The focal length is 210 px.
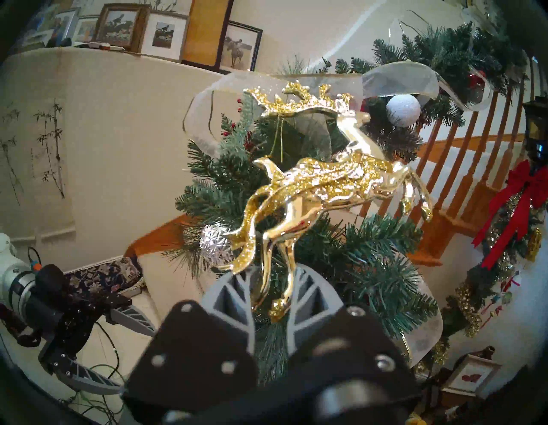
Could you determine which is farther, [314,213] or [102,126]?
[102,126]

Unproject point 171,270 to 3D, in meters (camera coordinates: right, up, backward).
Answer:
(-0.722, -0.438, -1.465)

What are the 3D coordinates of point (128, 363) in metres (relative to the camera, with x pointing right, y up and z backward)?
(-0.782, -0.846, -0.955)

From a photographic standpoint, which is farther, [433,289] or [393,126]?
[433,289]

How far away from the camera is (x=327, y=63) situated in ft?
1.356

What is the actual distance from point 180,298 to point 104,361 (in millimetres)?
575

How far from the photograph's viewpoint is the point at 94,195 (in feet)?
3.812

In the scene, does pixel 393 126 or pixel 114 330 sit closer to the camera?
pixel 393 126

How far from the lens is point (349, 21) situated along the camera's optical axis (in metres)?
1.505

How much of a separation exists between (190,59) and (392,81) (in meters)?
1.420

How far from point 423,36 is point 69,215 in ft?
6.123

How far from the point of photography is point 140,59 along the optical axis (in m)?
1.008

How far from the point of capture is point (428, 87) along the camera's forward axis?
32.2 centimetres

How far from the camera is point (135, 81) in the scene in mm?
1047

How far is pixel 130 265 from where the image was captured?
1.409m

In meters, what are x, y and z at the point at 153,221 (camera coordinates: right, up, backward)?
(-0.896, -0.084, -1.547)

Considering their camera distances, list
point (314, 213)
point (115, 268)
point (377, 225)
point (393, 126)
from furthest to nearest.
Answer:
1. point (115, 268)
2. point (393, 126)
3. point (377, 225)
4. point (314, 213)

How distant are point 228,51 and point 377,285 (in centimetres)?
168.4

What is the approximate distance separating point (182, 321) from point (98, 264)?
1789 millimetres

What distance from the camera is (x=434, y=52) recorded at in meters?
0.434

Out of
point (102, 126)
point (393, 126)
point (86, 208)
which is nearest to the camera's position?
point (393, 126)

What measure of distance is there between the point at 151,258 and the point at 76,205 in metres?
0.631

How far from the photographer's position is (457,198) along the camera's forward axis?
2.606 feet
